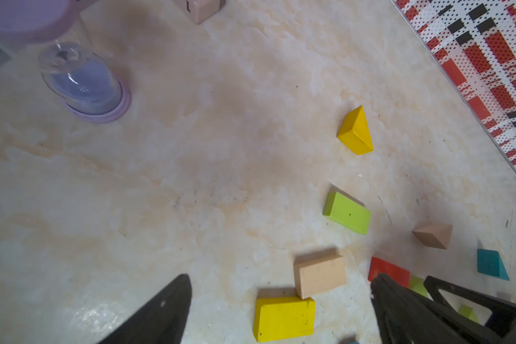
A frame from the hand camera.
Best lateral move for the gripper to clear the red block at 380,266: left.
The way the yellow triangular block at 353,134 must go, vertically in the frame, to land at the lime green block at 345,212 is down.
Compared with the jaws, the yellow triangular block at 353,134 is further to the right in the image.
To avoid the lime green block at 345,212, the gripper should sidestep left.
the on-screen vertical direction for getting the yellow triangular block at 353,134 to the red block at 380,266 is down
